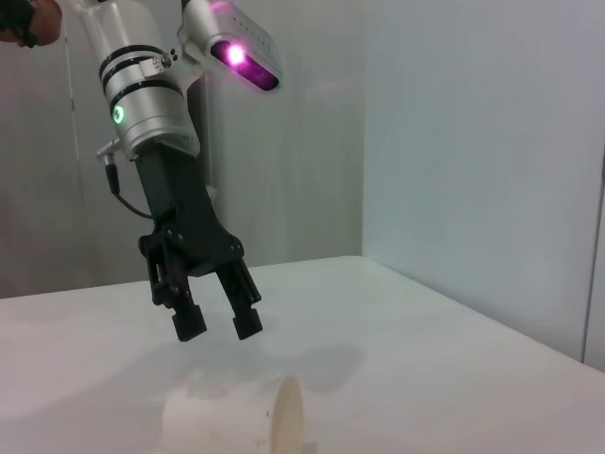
The camera is separated from the spot at [383, 283] by 3 feet.
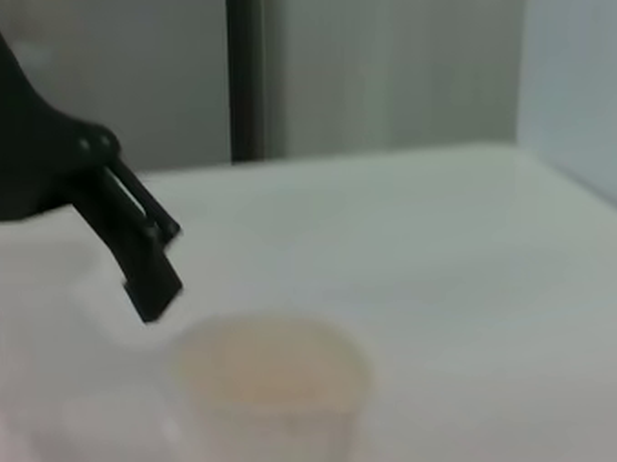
The camera is separated from the spot at [253, 64] by 7 feet.
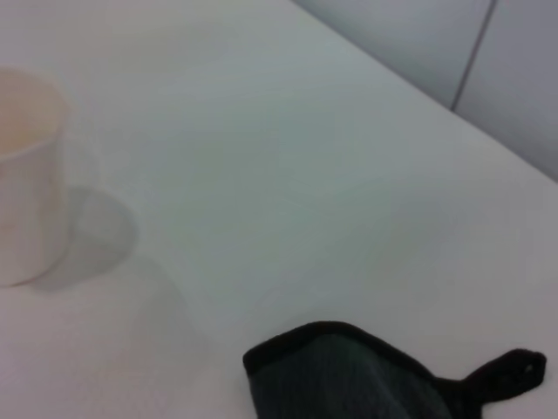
The camera is separated from the spot at [150, 259] by 1 foot.
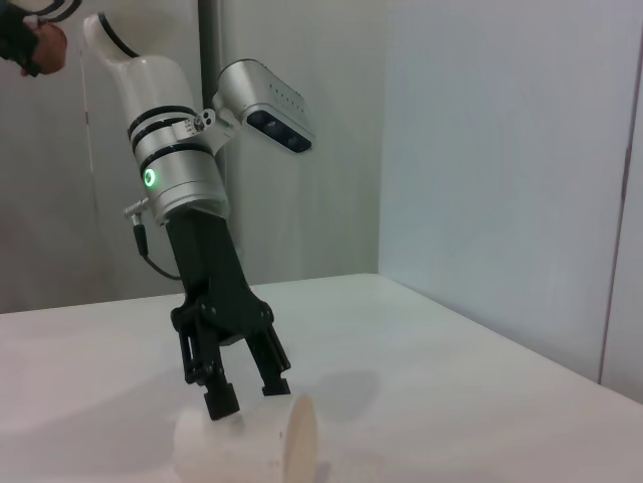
The camera is separated from the spot at [614, 159] by 2 feet.
